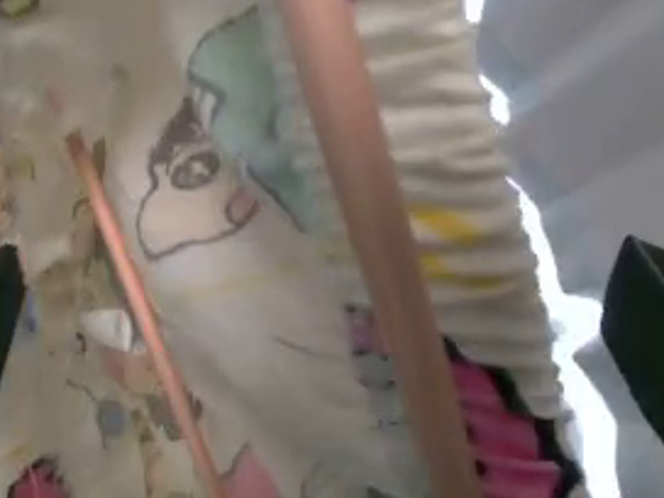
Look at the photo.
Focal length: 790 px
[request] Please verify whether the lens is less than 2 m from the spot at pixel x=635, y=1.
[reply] yes
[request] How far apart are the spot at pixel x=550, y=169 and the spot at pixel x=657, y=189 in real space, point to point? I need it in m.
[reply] 0.20 m
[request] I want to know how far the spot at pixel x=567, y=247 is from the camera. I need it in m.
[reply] 1.34 m
